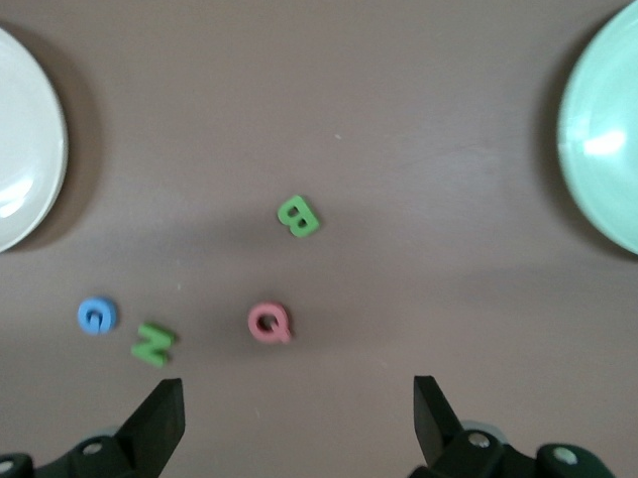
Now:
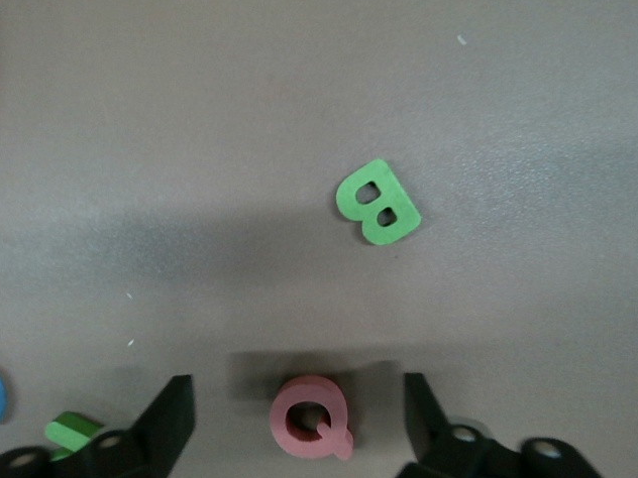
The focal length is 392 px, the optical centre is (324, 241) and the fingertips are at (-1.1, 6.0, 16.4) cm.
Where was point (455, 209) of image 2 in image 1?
[336, 219]
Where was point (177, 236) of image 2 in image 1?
[201, 232]
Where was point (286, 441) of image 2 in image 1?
[256, 333]
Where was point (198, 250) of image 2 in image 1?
[212, 239]
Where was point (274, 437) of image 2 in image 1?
[250, 330]
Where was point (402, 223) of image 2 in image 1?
[309, 226]
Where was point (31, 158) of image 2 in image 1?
[127, 193]
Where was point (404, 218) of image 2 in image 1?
[310, 224]
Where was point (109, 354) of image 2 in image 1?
[168, 293]
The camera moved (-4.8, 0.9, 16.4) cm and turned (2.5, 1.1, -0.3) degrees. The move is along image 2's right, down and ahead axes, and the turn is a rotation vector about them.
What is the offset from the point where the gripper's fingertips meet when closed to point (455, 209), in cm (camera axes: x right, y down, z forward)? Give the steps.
In image 1: (336, 219)
Lens distortion: small
Corrected for the turn = (336, 219) rotated by (-2.5, -1.1, 0.3) degrees = (329, 236)
Parallax in x = 329 - 455 = -126 px
Pixels from centre = 329 - 324 = 5 px
Depth = (focal length * move right - pixels from centre * move ahead) / parallax = (392 * (-4.8) - 5 * 16.4) / (-126) = (-1881.6 - 82) / (-126) = -1963.6 / (-126) = 15.6 cm
Right of the camera = (x - centre x) * depth / focal length = (455 - 324) * 15.6 / 392 = 5.2 cm
Down from the camera = (y - centre y) * depth / focal length = (209 - 241) * 15.6 / 392 = -1.3 cm
From the fingertips = (right, down, depth) - fingertips = (5.2, -1.3, 15.6) - (-1.1, 6.0, 16.4) = (6.3, -7.3, -0.8) cm
Would closing now pinch that exact spot? no
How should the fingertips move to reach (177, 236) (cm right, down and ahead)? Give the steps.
In image 1: (201, 232)
Lens distortion: small
Corrected for the turn = (201, 232) rotated by (-2.5, -1.1, 0.3) degrees = (193, 248)
Parallax in x = 193 - 177 = 16 px
Pixels from centre = 193 - 324 = -131 px
Depth = (focal length * move right - pixels from centre * move ahead) / parallax = (392 * (-4.8) - (-131) * 16.4) / 16 = (-1881.6 - (-2148.4)) / 16 = 266.8 / 16 = 16.7 cm
Right of the camera = (x - centre x) * depth / focal length = (177 - 324) * 16.7 / 392 = -6.3 cm
Down from the camera = (y - centre y) * depth / focal length = (236 - 241) * 16.7 / 392 = -0.2 cm
From the fingertips = (right, down, depth) - fingertips = (-6.3, -0.2, 16.7) - (-1.1, 6.0, 16.4) = (-5.2, -6.2, 0.3) cm
Would closing now pinch that exact spot? no
